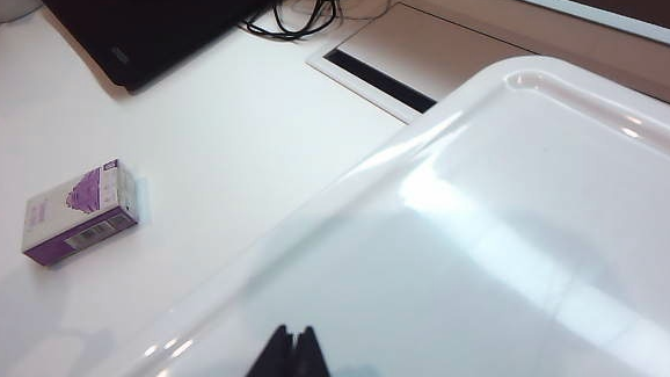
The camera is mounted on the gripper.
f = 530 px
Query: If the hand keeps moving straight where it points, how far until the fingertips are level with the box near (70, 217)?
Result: Roughly 8.6 inches.
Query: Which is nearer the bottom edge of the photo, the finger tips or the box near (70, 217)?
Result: The finger tips.
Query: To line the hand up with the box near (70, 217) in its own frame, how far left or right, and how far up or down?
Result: Left: 7.3 inches, down: 6.0 inches.
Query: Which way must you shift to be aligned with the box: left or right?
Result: Left.
